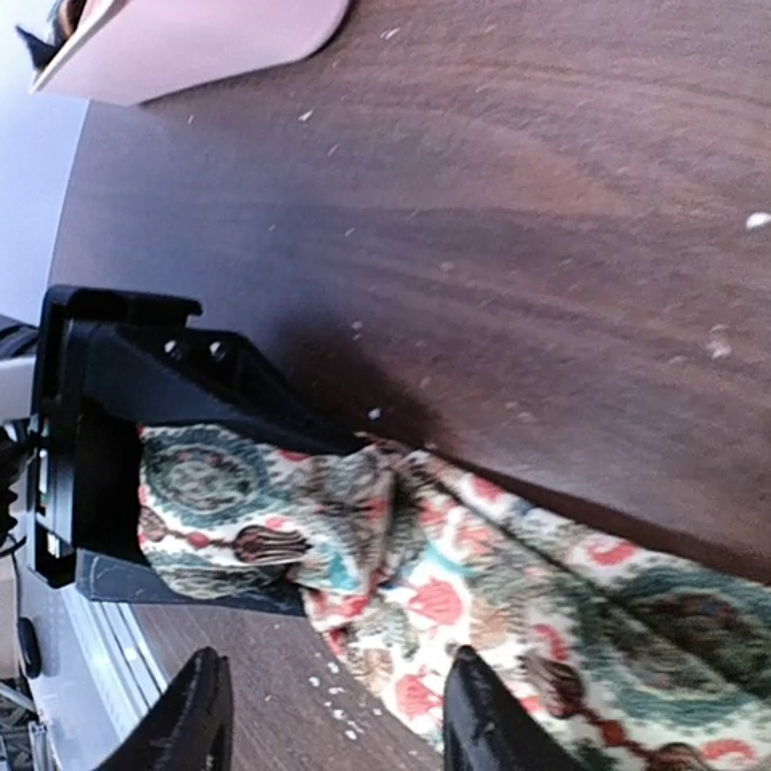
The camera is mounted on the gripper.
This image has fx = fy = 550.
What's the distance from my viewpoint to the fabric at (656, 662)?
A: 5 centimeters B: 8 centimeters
B

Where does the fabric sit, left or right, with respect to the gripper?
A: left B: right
B

